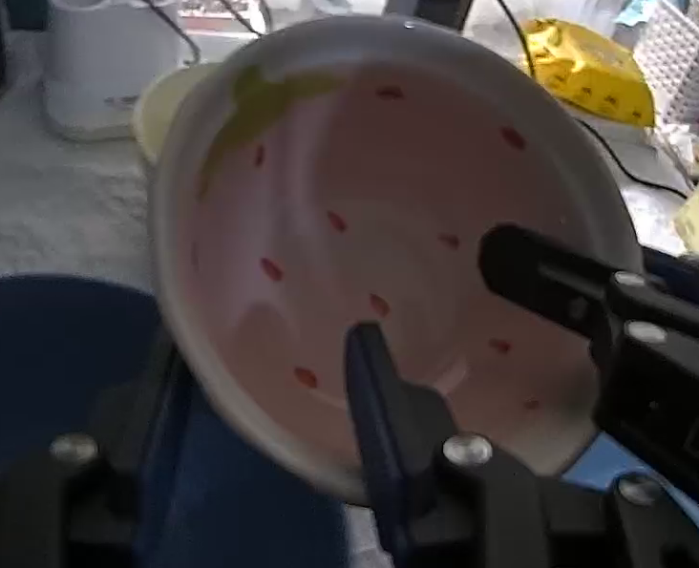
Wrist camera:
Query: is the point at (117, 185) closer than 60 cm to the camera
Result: Yes
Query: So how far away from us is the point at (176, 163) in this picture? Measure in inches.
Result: The point at (176, 163) sits about 4.5 in away.
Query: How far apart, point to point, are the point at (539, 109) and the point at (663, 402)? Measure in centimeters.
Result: My estimate is 10.4 cm.
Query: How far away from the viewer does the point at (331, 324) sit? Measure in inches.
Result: It's roughly 6.6 in from the lens.
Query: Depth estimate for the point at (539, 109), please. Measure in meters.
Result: I'd estimate 0.160 m.
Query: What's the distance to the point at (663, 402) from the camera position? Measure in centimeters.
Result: I'd say 8.2 cm.
